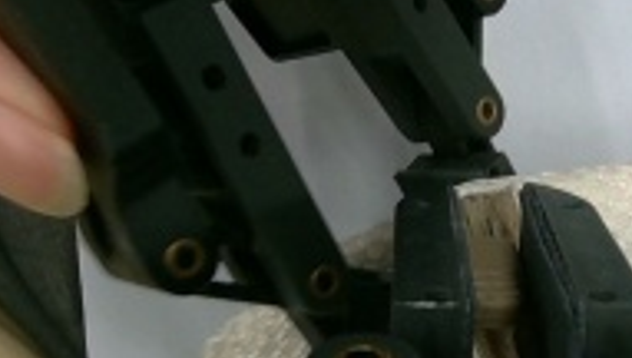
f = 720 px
Find the depth of the surface at [418, 137]. Answer in centimetres. Digits only.
=> 14.3
I need to know which of the surface at [107, 336] and the surface at [488, 137] is farther from the camera.
=> surface at [107, 336]
Work out how far the surface at [345, 127] is from the surface at [471, 167]. Answer in centimetres. Digits only.
=> 5.6
Could you check which is nearer to the camera, the surface at [471, 167] or the surface at [253, 71]?
=> surface at [471, 167]
